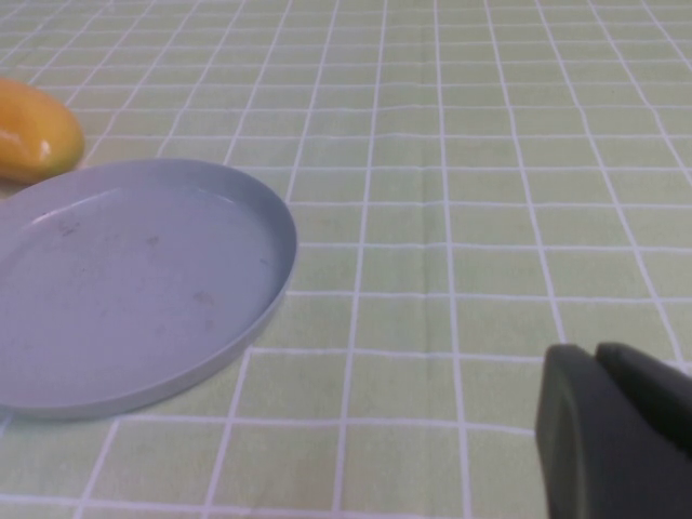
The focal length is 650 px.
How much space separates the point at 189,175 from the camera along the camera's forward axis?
1.335ft

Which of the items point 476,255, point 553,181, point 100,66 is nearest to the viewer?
point 476,255

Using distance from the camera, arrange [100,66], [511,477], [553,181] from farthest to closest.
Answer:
[100,66]
[553,181]
[511,477]

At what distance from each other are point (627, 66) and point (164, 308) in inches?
16.04

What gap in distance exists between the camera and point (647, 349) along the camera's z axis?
304 mm

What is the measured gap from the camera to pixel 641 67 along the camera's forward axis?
20.37 inches

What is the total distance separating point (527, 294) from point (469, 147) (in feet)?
0.47

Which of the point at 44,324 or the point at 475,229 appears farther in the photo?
the point at 475,229

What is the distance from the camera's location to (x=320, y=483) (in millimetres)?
259

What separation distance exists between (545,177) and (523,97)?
106mm

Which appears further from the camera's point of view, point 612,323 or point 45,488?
point 612,323

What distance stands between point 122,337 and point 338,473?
5.09 inches

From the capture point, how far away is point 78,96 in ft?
1.70

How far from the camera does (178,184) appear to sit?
16.06 inches

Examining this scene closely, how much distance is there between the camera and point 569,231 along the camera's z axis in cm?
37.0

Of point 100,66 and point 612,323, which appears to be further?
point 100,66

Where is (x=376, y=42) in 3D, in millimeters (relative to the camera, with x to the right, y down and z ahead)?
(29, -202, 576)

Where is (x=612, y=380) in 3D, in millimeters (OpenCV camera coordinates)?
(41, 16, 100)

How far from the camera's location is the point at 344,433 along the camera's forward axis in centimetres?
27.7

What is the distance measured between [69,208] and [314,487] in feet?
0.78

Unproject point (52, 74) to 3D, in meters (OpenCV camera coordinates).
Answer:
(-0.243, -0.167, 0.552)

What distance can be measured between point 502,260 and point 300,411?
14.3cm

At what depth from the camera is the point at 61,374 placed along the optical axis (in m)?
0.30
